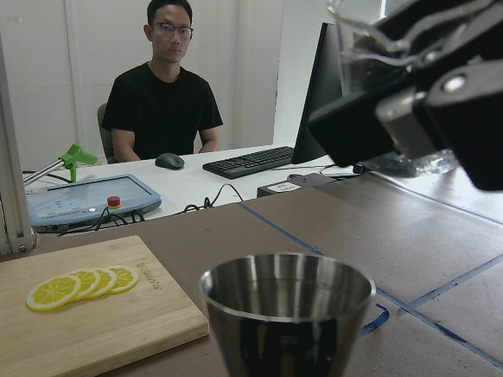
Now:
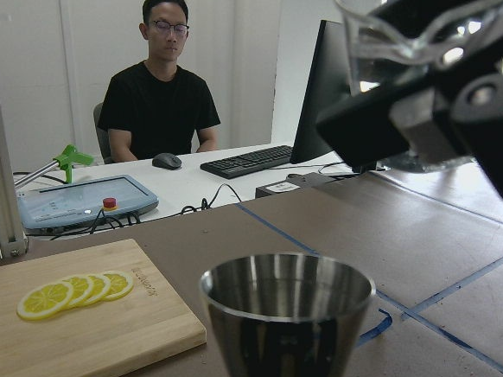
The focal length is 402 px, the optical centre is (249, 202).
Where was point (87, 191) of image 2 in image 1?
[92, 190]
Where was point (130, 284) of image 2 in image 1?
[135, 278]
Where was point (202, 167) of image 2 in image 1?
[205, 167]
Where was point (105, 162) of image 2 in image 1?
[109, 161]
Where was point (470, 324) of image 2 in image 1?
[465, 320]
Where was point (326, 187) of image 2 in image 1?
[326, 187]
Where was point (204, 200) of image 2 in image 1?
[206, 199]
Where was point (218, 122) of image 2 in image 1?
[220, 123]
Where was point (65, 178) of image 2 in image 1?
[69, 177]
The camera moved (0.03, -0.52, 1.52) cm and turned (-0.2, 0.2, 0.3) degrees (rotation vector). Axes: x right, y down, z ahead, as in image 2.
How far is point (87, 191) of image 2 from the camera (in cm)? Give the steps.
Same point in image 1: (92, 190)
Lens distortion: small
Without the rotation = (92, 190) rotated by (0.2, -0.2, -0.3) degrees = (90, 189)
Shift in x = 90 - 87 = 3 px, too small to triangulate
Estimated depth: about 101.6 cm
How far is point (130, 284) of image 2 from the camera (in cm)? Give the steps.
Same point in image 1: (135, 278)
Lens distortion: small
Without the rotation = (135, 278) rotated by (0.2, -0.2, -0.3) degrees = (134, 277)
Shift in y = 277 - 284 = -7 px, too small to triangulate
Estimated depth: about 48.8 cm
